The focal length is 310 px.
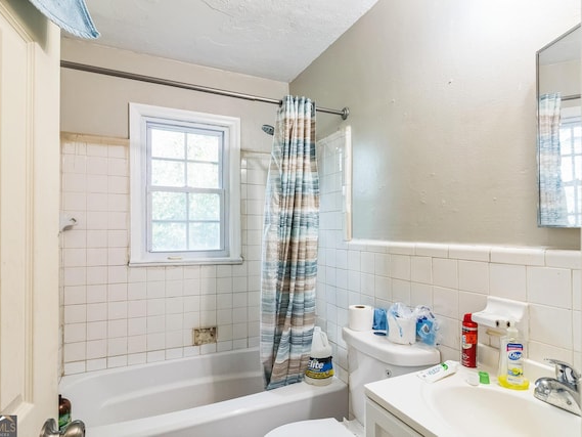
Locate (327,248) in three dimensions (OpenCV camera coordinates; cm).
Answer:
(23, 19, 201)

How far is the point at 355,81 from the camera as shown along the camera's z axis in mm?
1821

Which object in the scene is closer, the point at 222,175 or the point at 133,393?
the point at 133,393

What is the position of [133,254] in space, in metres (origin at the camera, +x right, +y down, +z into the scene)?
(-1.04, 0.23, 2.03)

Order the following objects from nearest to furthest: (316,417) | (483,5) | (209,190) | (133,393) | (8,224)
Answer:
(8,224)
(483,5)
(316,417)
(133,393)
(209,190)

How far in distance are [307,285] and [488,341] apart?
84cm

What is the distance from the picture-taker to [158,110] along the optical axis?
2.11 meters

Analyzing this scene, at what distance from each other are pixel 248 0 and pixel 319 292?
1.72 metres

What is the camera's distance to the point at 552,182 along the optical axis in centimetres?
95

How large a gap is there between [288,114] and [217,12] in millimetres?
670

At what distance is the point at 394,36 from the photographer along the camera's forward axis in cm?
156

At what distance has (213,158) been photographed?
239cm

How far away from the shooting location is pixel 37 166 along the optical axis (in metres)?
0.60

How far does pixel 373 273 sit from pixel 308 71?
1.53 meters

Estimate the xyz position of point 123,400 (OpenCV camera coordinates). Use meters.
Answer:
(-1.02, 1.11, 1.87)

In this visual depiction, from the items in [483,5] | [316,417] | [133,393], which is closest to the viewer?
[483,5]

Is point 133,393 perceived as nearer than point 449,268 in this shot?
No

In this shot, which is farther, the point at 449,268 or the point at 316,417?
the point at 316,417

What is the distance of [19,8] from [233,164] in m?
1.80

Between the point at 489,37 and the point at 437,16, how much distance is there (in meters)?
0.29

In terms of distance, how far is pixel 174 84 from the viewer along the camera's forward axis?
1.55m

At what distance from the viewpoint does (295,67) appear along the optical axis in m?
2.28

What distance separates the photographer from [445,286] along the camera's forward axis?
1.24 metres
